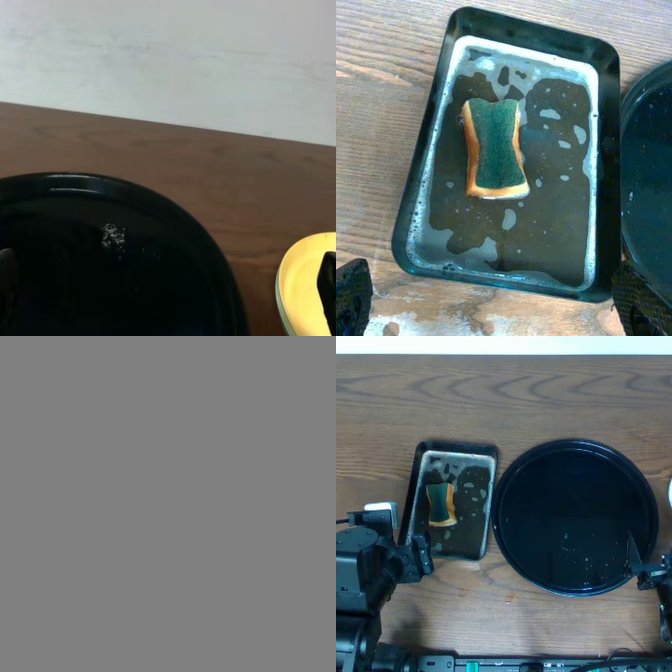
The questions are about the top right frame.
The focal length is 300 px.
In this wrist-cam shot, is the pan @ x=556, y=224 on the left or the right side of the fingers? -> Right!
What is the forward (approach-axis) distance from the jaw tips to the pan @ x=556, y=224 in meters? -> Estimated 0.165 metres.
